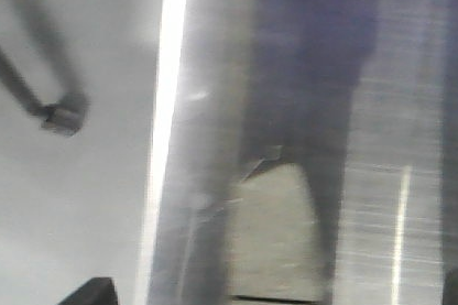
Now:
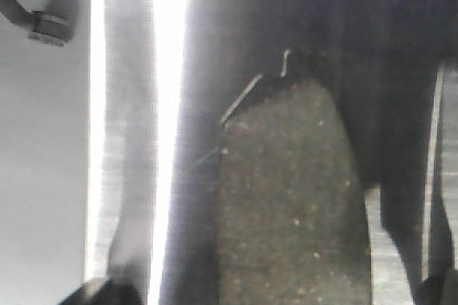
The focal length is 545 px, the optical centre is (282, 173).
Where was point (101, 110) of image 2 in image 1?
[162, 176]
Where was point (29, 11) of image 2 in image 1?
[44, 105]
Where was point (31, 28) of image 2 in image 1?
[44, 119]
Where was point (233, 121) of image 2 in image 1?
[243, 185]
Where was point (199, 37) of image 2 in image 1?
[224, 136]
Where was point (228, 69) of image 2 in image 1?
[240, 155]
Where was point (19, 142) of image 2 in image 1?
[20, 221]
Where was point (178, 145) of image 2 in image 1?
[208, 199]
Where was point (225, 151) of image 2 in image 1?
[236, 202]
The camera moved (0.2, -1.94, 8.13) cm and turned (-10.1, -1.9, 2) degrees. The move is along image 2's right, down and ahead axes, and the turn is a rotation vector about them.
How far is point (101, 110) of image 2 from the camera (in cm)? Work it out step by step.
Match in image 1: (162, 176)
Lens distortion: small
Corrected for the turn = (162, 176) rotated by (10.1, 1.9, -2) degrees = (178, 83)
Shift in x = 178 - 101 = 77 px
Pixels from centre = 178 - 282 = -104 px
Depth = (focal length × move right - pixels from centre × move ahead) / shift = (545 × 0.2 - (-104) × 8.13) / 77 = (109 - (-845.52)) / 77 = 954.52 / 77 = 12.4 cm
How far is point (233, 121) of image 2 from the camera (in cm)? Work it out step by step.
Match in image 1: (243, 185)
Lens distortion: small
Corrected for the turn = (243, 185) rotated by (10.1, 1.9, -2) degrees = (260, 89)
Shift in y = 89 - 121 = -32 px
Pixels from centre = 89 - 173 = -84 px
Depth = (focal length × move down - pixels from centre × move ahead) / shift = (545 × (-1.94) - (-84) × 8.13) / (-32) = (-1057.3 - (-682.92)) / (-32) = -374.38 / (-32) = 11.7 cm
